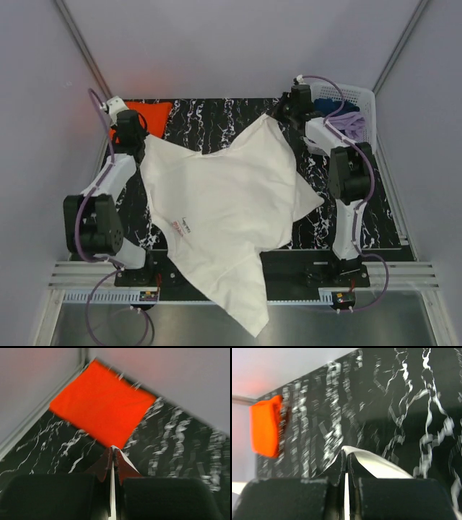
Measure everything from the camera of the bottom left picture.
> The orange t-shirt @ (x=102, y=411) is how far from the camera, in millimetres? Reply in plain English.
The distance from the camera to the orange t-shirt @ (x=102, y=411) is 385 mm.
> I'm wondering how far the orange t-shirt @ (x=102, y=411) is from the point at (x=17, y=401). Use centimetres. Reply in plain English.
From the point at (x=17, y=401) to the orange t-shirt @ (x=102, y=411) it is 20.5 cm.
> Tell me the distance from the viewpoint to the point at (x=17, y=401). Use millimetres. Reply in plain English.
Along the camera's viewing axis, the point at (x=17, y=401) is 324 mm out.
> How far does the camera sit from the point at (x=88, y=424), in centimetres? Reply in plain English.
Looking through the camera, the point at (x=88, y=424) is about 36.6 cm away.
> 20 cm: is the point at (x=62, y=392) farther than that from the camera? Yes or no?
Yes.
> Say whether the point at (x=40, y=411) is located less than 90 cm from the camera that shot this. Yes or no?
Yes.
